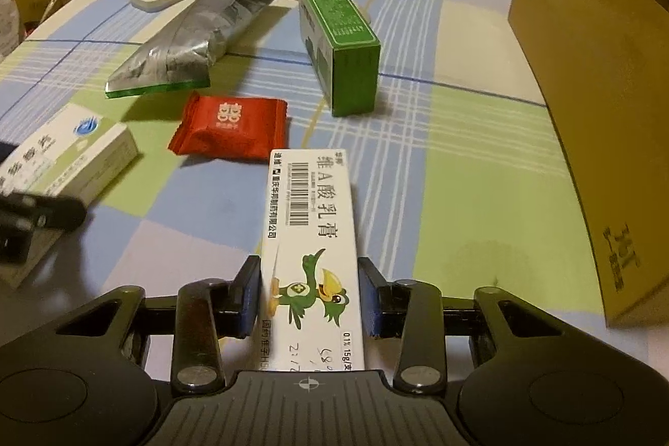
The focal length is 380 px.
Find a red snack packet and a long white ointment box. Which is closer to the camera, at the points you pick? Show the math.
Red snack packet: at (230, 127), depth: about 21.7 cm
Long white ointment box: at (311, 229), depth: about 14.3 cm
Comparison: 14.3 < 21.7
Closer to the camera: long white ointment box
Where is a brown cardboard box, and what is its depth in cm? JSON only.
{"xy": [615, 106], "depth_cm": 15.8}
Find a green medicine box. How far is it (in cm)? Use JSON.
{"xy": [339, 46], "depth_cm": 21.3}
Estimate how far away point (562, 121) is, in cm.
22.8
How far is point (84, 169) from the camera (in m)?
0.190
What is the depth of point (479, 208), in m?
0.199
